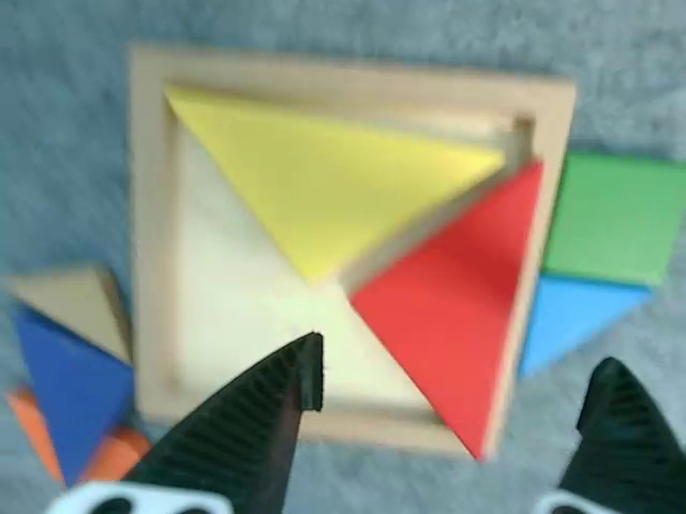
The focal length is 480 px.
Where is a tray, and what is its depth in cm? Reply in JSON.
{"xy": [150, 214], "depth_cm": 14.6}
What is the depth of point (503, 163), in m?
0.137
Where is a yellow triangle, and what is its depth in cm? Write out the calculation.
Pixel: (322, 182)
Endpoints: (305, 276), (336, 119)
Apparent size = √((336 − 305)² + (276 − 119)²) = 160 px
Actual size ≈ 4.7 cm
Distance from the camera = focal length × actual size / apparent size = 480 × 4.7 / 160 = 14.1 cm
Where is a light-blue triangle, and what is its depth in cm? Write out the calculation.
Pixel: (575, 315)
Endpoints: (548, 276), (588, 339)
Apparent size = √((588 − 548)² + (339 − 276)²) = 75 px
Actual size ≈ 2.3 cm
Distance from the camera = focal length × actual size / apparent size = 480 × 2.3 / 75 = 14.7 cm
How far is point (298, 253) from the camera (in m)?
0.144
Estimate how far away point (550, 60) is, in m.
0.134
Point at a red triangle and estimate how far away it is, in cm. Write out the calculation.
Pixel: (462, 311)
Endpoints: (370, 281), (510, 310)
Apparent size = √((510 − 370)² + (310 − 281)²) = 143 px
Actual size ≈ 4.2 cm
Distance from the camera = focal length × actual size / apparent size = 480 × 4.2 / 143 = 14.1 cm
